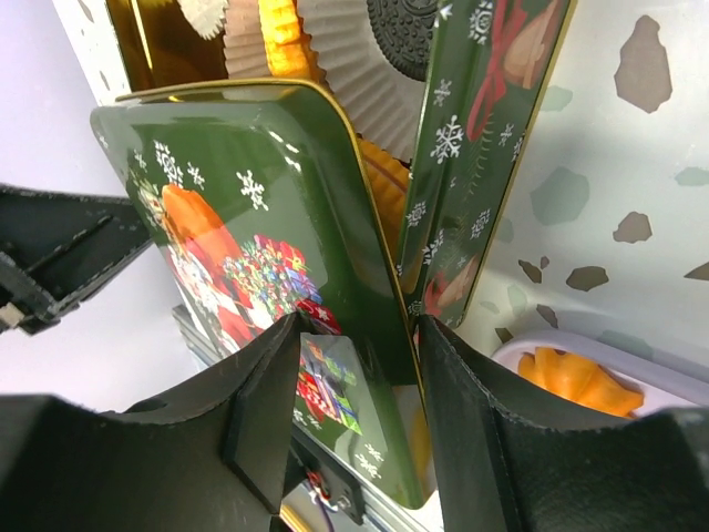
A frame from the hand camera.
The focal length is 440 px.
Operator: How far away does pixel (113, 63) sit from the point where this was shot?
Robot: 14 inches
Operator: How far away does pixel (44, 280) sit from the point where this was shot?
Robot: 9 inches
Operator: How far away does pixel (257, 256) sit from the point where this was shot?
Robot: 6 inches
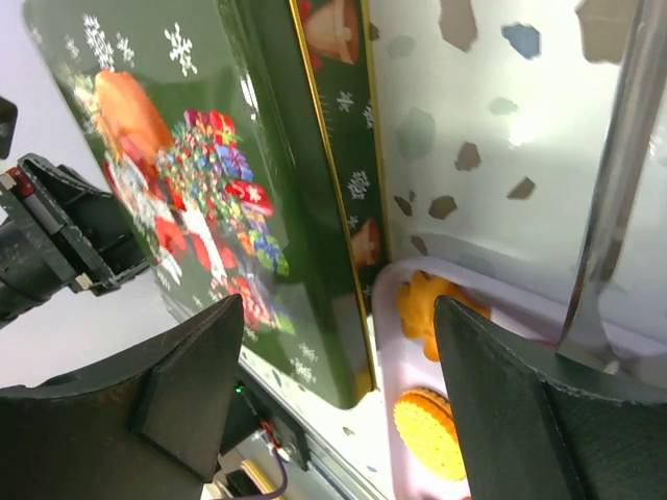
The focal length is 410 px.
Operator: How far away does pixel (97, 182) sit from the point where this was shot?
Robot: 22 inches
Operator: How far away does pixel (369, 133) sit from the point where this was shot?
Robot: 6 inches
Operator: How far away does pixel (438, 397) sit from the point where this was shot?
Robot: 8 inches
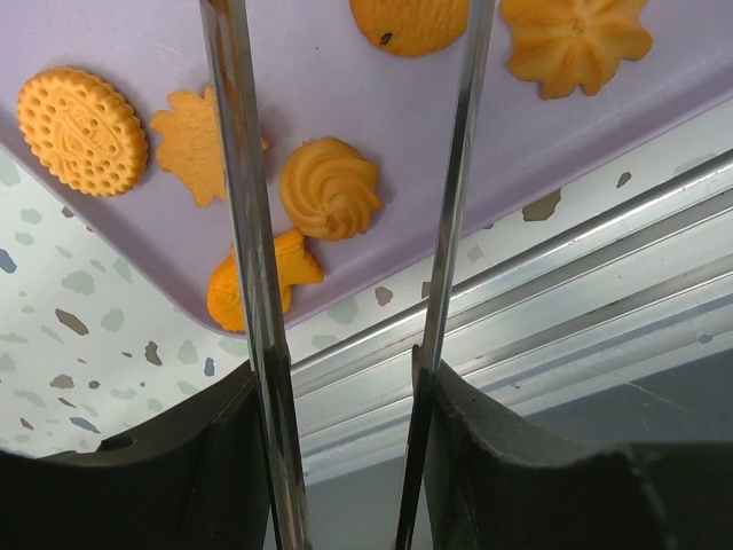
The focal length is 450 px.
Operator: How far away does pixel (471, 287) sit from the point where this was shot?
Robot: 8 inches
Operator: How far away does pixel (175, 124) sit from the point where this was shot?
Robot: 6 inches
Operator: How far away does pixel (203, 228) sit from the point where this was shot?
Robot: 8 inches
